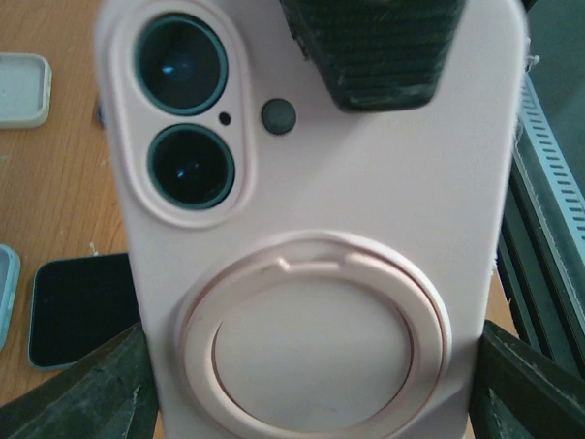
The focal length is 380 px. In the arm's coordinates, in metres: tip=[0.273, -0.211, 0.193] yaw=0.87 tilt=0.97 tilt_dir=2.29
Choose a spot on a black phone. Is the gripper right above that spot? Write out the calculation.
Black phone: pixel (82, 307)
Going straight down, the gripper lands at: (312, 346)
Offset right in the picture ≈ -0.118 m
Offset up in the picture ≈ 0.050 m
Picture right, in the arm's axes = (cos(yaw), sin(yaw)) = (cos(0.87), sin(0.87)) = (0.645, 0.764)
Picture up, in the arm's axes = (-sin(yaw), cos(yaw)) = (-0.764, 0.645)
Move = offset right · picture right + offset up · picture up = -0.118 · (0.645, 0.764) + 0.050 · (-0.764, 0.645) = (-0.114, -0.058) m
Goal = tip + move = (0.273, -0.211) + (-0.114, -0.058) = (0.159, -0.269) m
Length of the move = √((-0.114)² + (-0.058)²) = 0.128 m
Lined up (within 0.02 m)? 0.128 ≥ 0.02, so no
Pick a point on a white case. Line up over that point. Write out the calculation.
White case: pixel (21, 91)
Going straight down, the gripper lands at: (312, 346)
Offset right in the picture ≈ -0.217 m
Offset up in the picture ≈ 0.231 m
Picture right, in the arm's axes = (cos(yaw), sin(yaw)) = (cos(0.87), sin(0.87)) = (0.645, 0.764)
Picture up, in the arm's axes = (-sin(yaw), cos(yaw)) = (-0.764, 0.645)
Move = offset right · picture right + offset up · picture up = -0.217 · (0.645, 0.764) + 0.231 · (-0.764, 0.645) = (-0.316, -0.017) m
Goal = tip + move = (0.273, -0.211) + (-0.316, -0.017) = (-0.043, -0.228) m
Length of the move = √((-0.316)² + (-0.017)²) = 0.316 m
Lined up before moving (within 0.02 m)? 0.316 ≥ 0.02, so no
